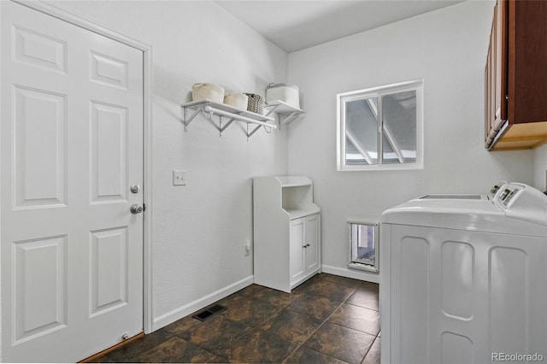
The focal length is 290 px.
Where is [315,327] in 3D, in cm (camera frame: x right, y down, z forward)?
(30, 104, 208)

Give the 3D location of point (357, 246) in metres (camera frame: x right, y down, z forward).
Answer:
(0.90, 0.69, 3.13)

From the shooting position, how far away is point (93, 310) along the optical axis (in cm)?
176

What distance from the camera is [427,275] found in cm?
143

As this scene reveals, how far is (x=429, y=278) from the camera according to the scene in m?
1.43

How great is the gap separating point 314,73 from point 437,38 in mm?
1228

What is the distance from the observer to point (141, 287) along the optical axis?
2008 millimetres

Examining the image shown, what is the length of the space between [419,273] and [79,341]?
6.31 ft

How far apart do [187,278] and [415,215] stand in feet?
5.65

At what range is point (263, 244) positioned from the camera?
2.91m

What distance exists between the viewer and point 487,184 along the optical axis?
96.3 inches

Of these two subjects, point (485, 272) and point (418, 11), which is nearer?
point (485, 272)

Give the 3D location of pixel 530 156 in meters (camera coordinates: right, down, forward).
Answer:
(2.01, -0.20, 2.28)

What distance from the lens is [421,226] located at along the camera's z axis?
1.45m

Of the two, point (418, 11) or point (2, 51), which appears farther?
point (418, 11)

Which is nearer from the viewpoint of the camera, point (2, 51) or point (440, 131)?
point (2, 51)

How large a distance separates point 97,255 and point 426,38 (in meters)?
3.19

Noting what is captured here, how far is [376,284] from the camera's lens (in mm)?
2924

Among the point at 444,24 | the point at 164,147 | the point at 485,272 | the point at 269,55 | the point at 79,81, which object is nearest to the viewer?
the point at 485,272

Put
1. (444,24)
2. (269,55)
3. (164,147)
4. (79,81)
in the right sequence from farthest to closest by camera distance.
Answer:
(269,55)
(444,24)
(164,147)
(79,81)

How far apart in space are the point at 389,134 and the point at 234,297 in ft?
7.26

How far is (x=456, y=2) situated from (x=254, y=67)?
1.89m

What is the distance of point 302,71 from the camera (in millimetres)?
3434
